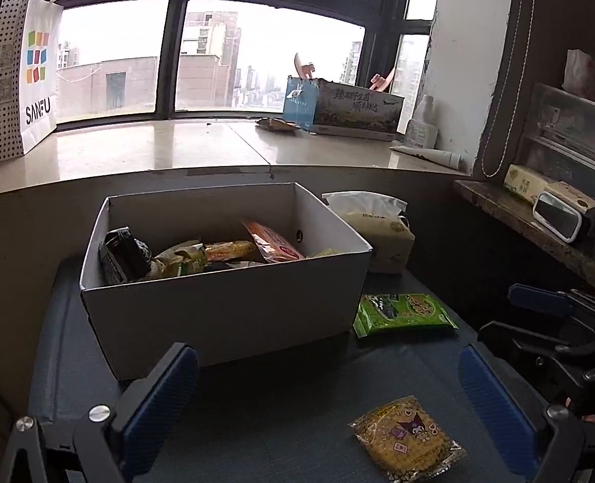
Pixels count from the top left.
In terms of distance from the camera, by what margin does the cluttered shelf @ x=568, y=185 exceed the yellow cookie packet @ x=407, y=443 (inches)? 13.3 inches
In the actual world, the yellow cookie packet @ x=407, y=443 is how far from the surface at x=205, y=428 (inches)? 7.2 inches
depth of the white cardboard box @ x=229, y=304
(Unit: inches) 11.1 inches
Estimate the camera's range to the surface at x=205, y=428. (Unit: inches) 9.6 inches
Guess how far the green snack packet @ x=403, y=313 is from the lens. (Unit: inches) 15.7 inches
